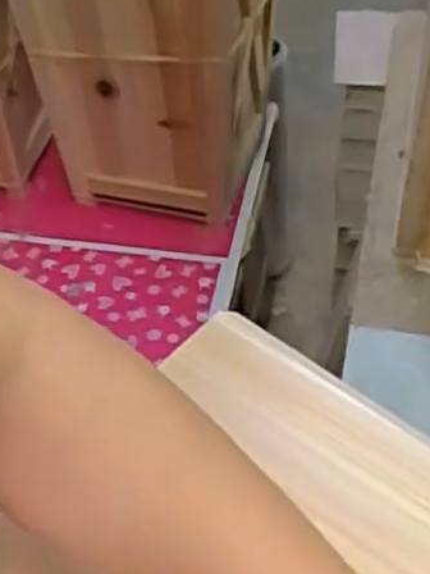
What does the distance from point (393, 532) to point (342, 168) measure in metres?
0.78

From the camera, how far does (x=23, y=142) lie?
993 mm

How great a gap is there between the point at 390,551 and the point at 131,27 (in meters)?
0.58

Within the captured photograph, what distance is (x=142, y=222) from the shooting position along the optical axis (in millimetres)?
1022

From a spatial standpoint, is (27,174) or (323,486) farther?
(27,174)

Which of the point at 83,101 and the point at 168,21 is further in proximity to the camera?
the point at 83,101

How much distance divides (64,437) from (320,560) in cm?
11.0

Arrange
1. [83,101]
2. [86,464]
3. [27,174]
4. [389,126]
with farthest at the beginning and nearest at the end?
[27,174]
[83,101]
[389,126]
[86,464]

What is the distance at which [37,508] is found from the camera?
307mm

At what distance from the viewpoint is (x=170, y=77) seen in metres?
0.85

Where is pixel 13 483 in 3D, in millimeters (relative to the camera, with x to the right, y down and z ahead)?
(-75, 73, 301)

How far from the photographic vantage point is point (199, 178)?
3.124ft

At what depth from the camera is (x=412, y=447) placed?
0.43m

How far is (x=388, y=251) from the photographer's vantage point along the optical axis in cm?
62.3

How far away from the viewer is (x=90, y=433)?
0.994ft

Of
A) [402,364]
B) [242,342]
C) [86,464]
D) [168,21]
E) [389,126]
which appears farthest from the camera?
[168,21]

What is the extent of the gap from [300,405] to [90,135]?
59.5 cm

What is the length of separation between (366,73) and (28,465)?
2.674ft

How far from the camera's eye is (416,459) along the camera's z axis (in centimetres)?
42.1

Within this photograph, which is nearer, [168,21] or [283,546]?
[283,546]

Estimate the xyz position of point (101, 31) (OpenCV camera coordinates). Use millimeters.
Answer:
(-115, -260, 815)

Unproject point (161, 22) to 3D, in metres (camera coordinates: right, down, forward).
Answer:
(-0.052, -0.258, 0.784)

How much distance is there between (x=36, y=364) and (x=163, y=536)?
8.0 cm
